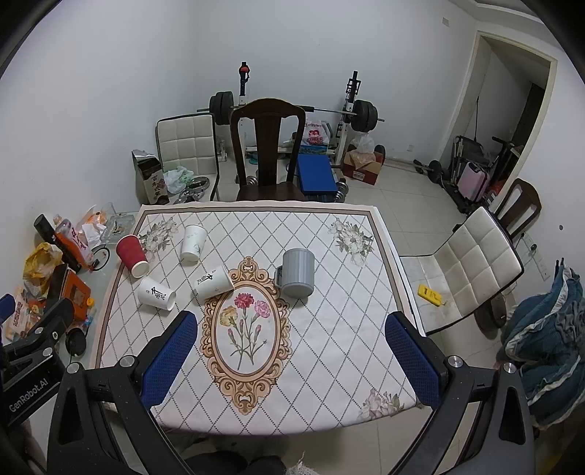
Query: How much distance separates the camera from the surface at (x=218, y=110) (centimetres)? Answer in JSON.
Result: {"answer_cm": 154}
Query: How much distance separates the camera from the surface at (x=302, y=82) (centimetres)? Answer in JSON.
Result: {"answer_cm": 169}
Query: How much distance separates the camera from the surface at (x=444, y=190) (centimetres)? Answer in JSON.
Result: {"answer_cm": 233}
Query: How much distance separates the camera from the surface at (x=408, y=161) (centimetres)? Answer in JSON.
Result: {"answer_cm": 247}
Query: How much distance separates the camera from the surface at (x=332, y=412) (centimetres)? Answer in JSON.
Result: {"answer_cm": 38}
